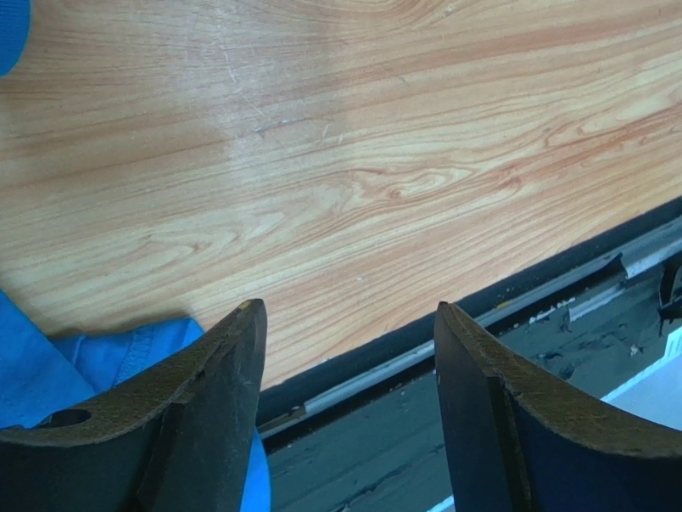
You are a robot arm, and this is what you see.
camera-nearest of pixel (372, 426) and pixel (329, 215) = pixel (329, 215)
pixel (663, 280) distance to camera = 39.9 centimetres
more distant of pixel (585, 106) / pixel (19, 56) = pixel (585, 106)
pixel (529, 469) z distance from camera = 7.1 centimetres
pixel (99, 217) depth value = 18.0 centimetres
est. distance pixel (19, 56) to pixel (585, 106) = 24.9 centimetres
